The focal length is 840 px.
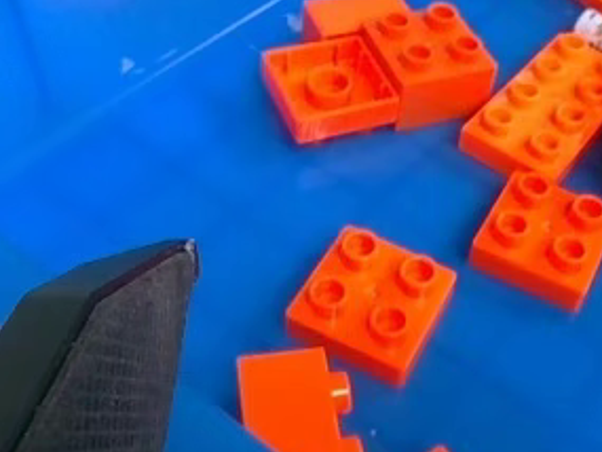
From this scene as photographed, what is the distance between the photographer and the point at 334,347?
0.187 metres

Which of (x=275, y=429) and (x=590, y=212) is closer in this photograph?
(x=275, y=429)

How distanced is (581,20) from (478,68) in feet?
0.178

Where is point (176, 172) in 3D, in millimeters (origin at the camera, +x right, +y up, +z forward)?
(-33, 14, 227)

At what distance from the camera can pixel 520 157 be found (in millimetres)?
222

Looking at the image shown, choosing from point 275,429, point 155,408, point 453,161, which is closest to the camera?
point 155,408

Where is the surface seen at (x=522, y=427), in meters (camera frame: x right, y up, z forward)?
(0.049, -0.045, 0.180)

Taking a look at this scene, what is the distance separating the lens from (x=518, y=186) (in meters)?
0.209

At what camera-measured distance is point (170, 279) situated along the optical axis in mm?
94

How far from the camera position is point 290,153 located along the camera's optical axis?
23.3cm

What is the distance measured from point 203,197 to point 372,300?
5.8 centimetres

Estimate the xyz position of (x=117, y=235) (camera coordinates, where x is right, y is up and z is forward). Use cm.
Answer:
(-4.5, -0.2, 21.4)

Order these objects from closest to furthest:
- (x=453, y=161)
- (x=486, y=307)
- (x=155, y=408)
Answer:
(x=155, y=408) < (x=486, y=307) < (x=453, y=161)

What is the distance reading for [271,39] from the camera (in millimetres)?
263

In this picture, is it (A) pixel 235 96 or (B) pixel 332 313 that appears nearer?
(B) pixel 332 313

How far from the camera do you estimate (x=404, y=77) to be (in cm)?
22.8

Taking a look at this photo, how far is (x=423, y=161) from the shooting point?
231 millimetres

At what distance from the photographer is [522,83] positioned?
23.7 cm

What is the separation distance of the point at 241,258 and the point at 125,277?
125 mm

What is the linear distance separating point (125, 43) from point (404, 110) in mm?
79

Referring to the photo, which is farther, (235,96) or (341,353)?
(235,96)

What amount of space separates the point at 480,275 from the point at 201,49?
11.2cm

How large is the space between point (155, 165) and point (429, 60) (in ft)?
0.261
